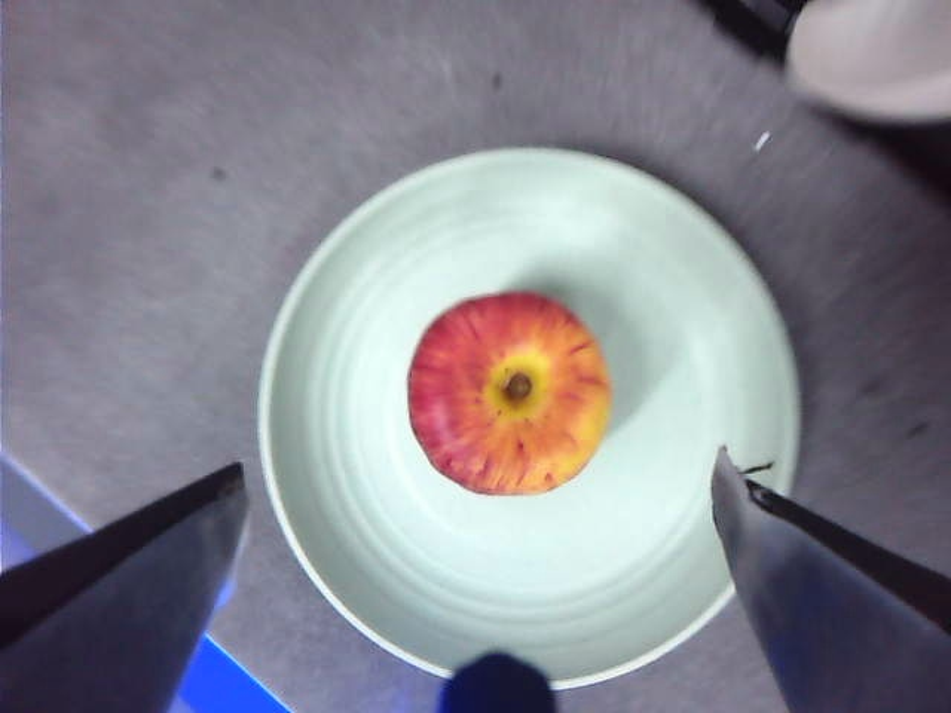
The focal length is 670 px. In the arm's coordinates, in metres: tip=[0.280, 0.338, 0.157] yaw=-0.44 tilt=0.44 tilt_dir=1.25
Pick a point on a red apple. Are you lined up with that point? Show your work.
Red apple: pixel (510, 391)
Where the gripper would land: (498, 454)
Error right in the picture ≈ 0.003 m
Error up in the picture ≈ 0.019 m
Picture right, in the arm's axes = (cos(yaw), sin(yaw)) = (cos(-0.44), sin(-0.44)) = (0.905, -0.426)
Picture up, in the arm's axes = (-sin(yaw), cos(yaw)) = (0.426, 0.905)
Move = error right · picture right + error up · picture up = 0.003 · (0.905, -0.426) + 0.019 · (0.426, 0.905) = (0.011, 0.016) m
New position = tip + move = (0.280, 0.338) + (0.011, 0.016) = (0.291, 0.354) m
Distance to move = √(0.011² + 0.016²) = 0.019 m
Lined up (within 0.02 m)? 0.019 < 0.02, so yes
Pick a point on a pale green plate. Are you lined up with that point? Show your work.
Pale green plate: pixel (373, 296)
Where the gripper would land: (498, 454)
Error right in the picture ≈ -0.054 m
Error up in the picture ≈ 0.058 m
Picture right, in the arm's axes = (cos(yaw), sin(yaw)) = (cos(-0.44), sin(-0.44)) = (0.905, -0.426)
Picture up, in the arm's axes = (-sin(yaw), cos(yaw)) = (0.426, 0.905)
Move = error right · picture right + error up · picture up = -0.054 · (0.905, -0.426) + 0.058 · (0.426, 0.905) = (-0.024, 0.075) m
New position = tip + move = (0.280, 0.338) + (-0.024, 0.075) = (0.256, 0.413) m
Distance to move = √((-0.024)² + 0.075²) = 0.079 m
Lined up (within 0.02 m)? 0.079 ≥ 0.02, so no
